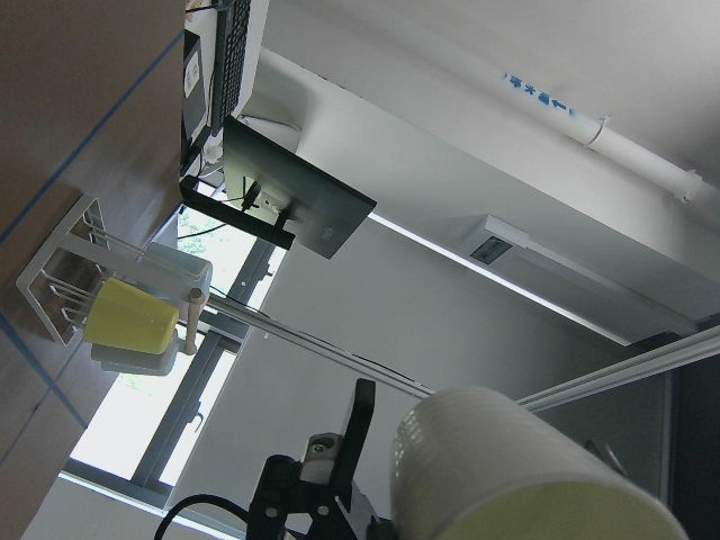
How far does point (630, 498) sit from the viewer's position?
211mm

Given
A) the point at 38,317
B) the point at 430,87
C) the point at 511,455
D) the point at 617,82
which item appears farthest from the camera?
the point at 617,82

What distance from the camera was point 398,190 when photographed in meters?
2.718

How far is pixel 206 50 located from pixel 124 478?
203.8 cm

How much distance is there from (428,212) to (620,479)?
103.06 inches

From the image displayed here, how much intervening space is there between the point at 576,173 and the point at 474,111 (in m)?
0.571

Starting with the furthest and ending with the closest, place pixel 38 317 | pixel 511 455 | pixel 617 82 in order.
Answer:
pixel 617 82 → pixel 38 317 → pixel 511 455

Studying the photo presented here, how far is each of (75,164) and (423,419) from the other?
1.610 feet

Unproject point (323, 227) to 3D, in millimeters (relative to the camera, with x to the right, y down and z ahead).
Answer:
(-84, -103, 1188)

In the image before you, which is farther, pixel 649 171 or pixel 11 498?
pixel 649 171

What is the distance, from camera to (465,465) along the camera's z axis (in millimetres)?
204

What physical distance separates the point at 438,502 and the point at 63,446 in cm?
105.5

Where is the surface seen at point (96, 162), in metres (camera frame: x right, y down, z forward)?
(-0.305, -0.128, 0.603)

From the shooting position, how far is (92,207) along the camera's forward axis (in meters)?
0.637

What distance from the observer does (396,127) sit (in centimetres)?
235.4

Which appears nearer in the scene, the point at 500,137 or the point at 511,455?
the point at 511,455

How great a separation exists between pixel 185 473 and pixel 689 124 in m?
2.930

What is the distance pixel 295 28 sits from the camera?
2.298 metres

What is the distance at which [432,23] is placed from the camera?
2610 millimetres

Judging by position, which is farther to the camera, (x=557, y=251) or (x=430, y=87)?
(x=557, y=251)

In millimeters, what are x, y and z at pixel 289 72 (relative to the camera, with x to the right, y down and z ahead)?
(-309, -877, 2287)

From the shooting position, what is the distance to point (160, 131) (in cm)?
75.2

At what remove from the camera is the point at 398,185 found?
267.5 centimetres
